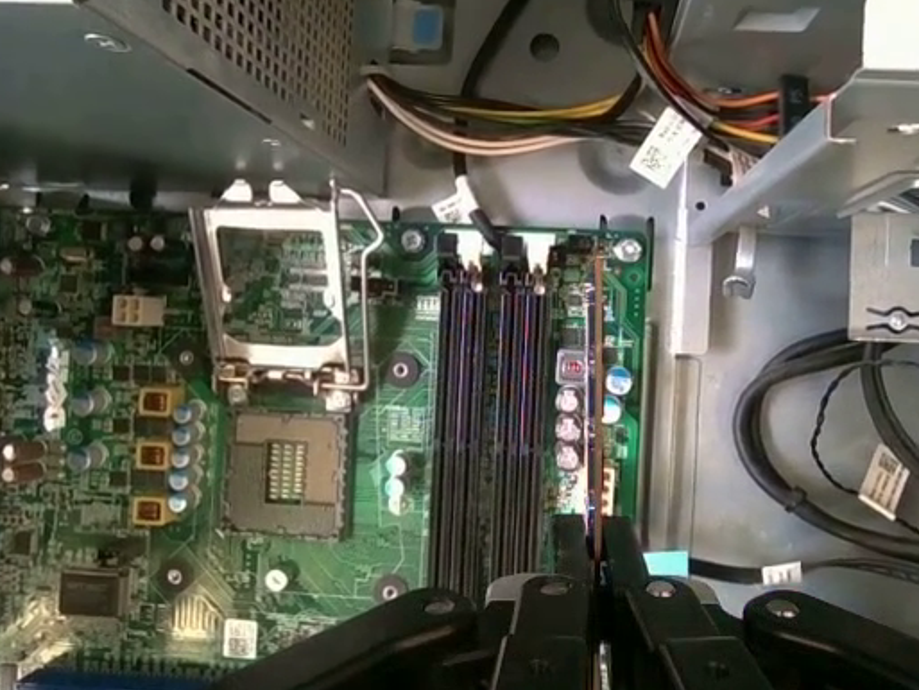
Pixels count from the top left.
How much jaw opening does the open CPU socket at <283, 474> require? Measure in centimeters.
4.0 centimeters
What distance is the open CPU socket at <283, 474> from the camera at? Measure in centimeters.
23.8 centimeters
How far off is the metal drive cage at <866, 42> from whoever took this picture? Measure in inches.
3.5 inches
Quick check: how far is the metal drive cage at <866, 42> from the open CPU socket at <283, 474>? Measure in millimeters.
215 millimeters
